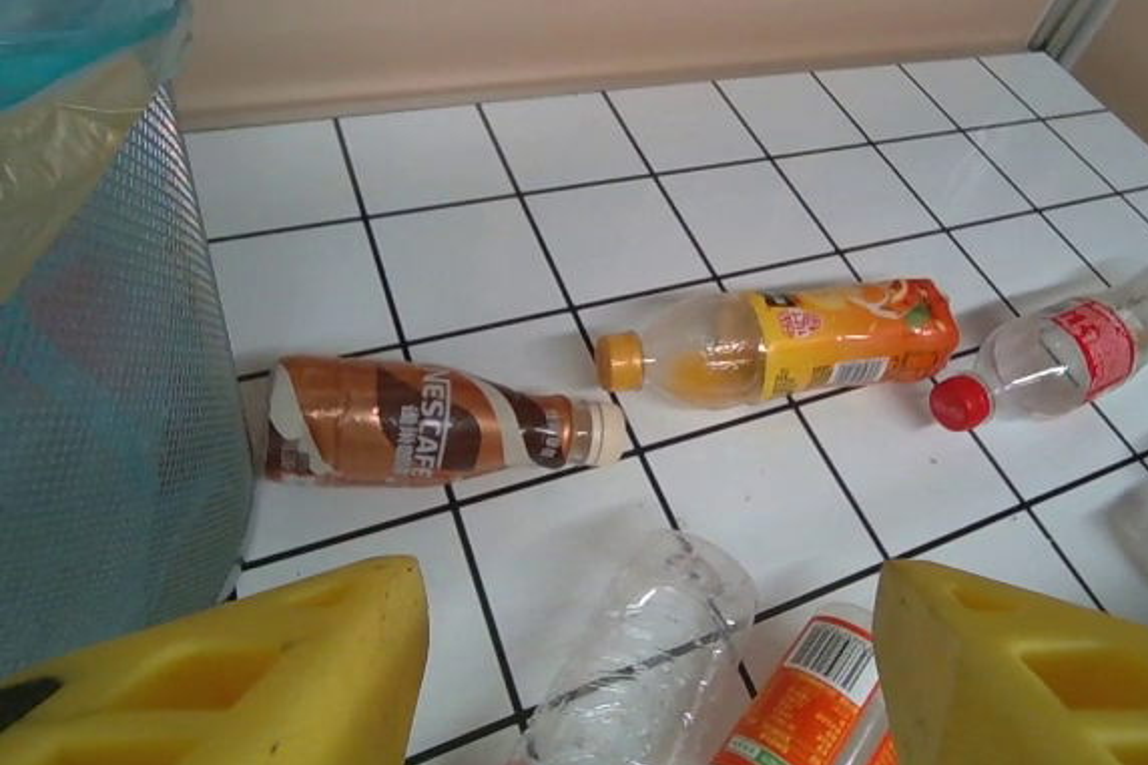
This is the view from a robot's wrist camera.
Picture this frame reflected across its horizontal center line. On which side of the red cap near 960,402, left or right, does the orange-juice bottle near 715,352 land?
left

Imagine arms parked at each side of the frame. Which arm, left or right, would need to stretch less to reach the red cap near 960,402?
right

Would a negative result for the width of the orange-juice bottle near 715,352 minus the width of the red cap near 960,402 indicate a calculation mistake?
yes

If a camera's view just spans the orange-juice bottle near 715,352, would the red cap near 960,402 at that same distance fit inside it too?
yes

